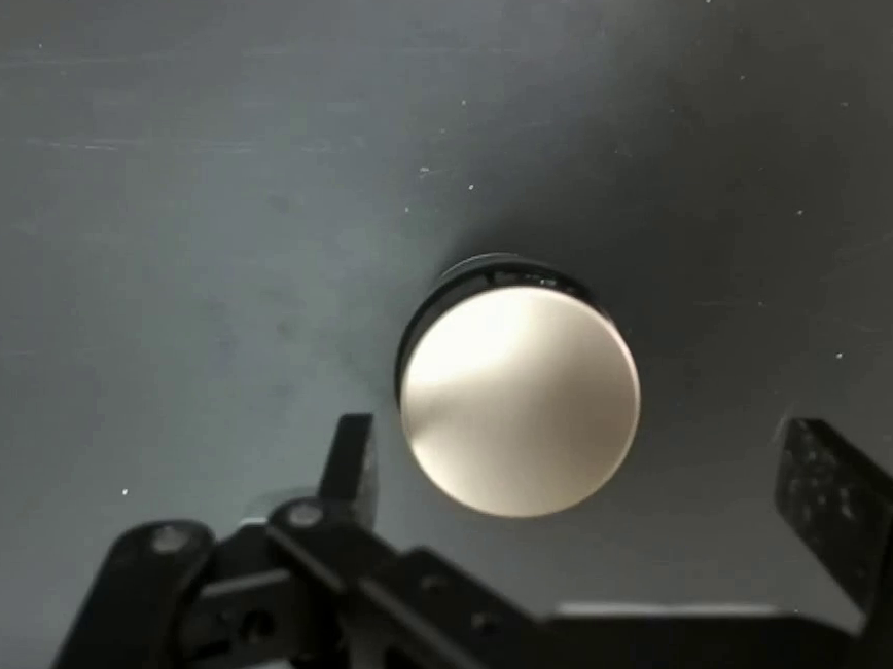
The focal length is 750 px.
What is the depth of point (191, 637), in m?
0.097
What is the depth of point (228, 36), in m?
0.270
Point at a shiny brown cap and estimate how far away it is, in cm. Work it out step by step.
Position in the image: (518, 396)
Endpoints: (399, 401), (639, 401)
Size in pixels = 639 − 399 = 240 px
Actual size ≈ 5.4 cm
Depth = focal length × actual size ÷ size in pixels = 750 × 5.4 ÷ 240 = 16.9 cm
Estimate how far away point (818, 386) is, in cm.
28.8
